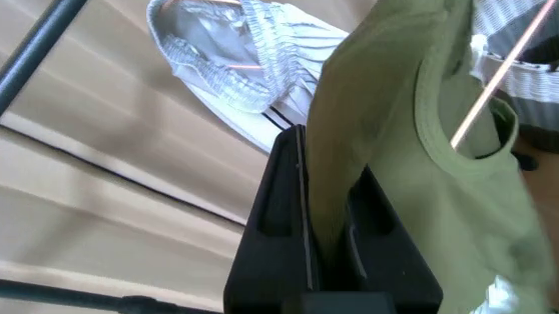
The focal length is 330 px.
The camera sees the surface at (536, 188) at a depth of 90.2 cm.
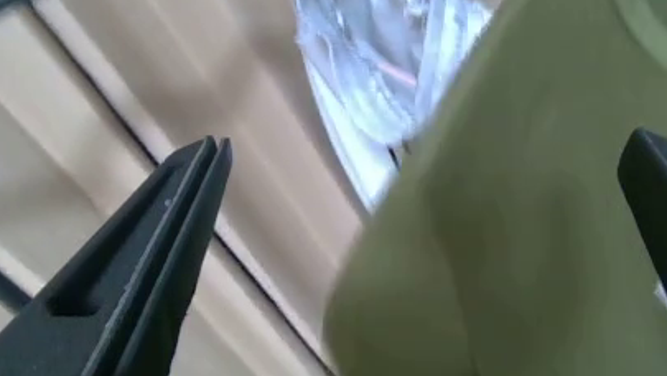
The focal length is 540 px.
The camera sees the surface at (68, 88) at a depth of 65.6 cm.
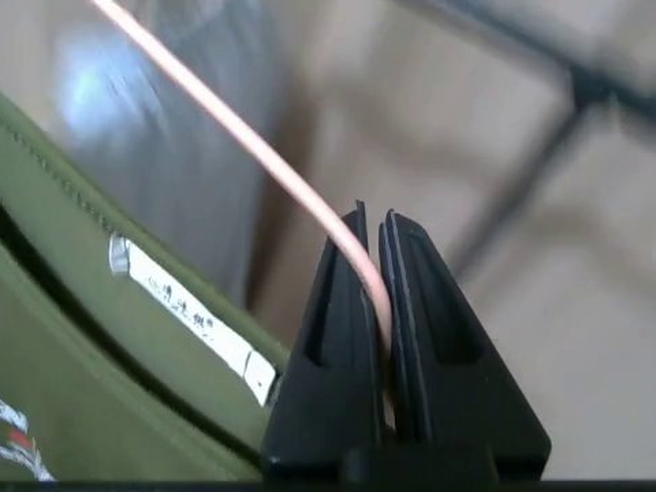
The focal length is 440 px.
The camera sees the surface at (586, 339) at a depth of 64.2 cm.
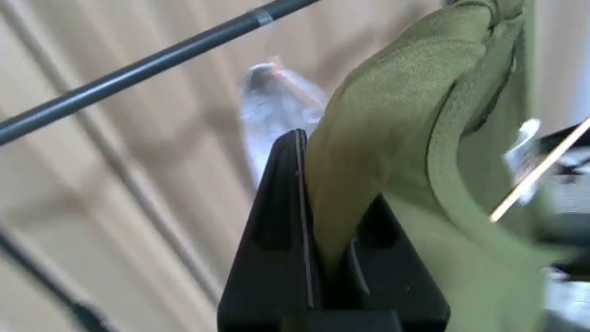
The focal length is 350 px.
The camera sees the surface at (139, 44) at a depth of 49.8 cm.
